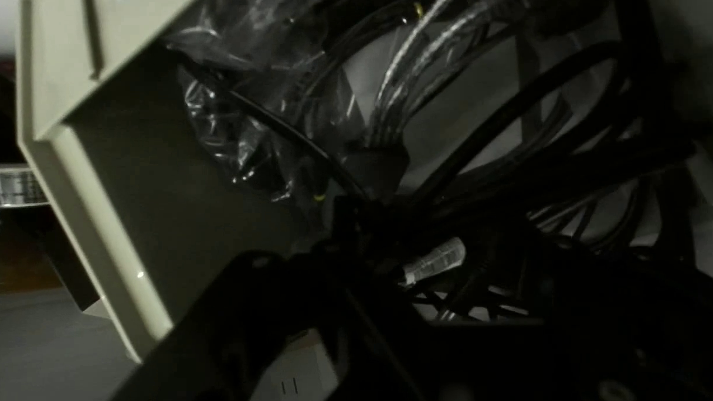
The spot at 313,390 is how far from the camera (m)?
It's roughly 0.497 m from the lens.
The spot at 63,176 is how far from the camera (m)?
It's roughly 0.155 m from the lens.
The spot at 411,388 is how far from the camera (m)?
It's roughly 0.070 m from the lens.
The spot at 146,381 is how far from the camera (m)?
It's roughly 0.076 m from the lens.
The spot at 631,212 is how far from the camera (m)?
It's roughly 0.224 m from the lens.
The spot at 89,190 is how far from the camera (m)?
It's roughly 0.156 m from the lens.
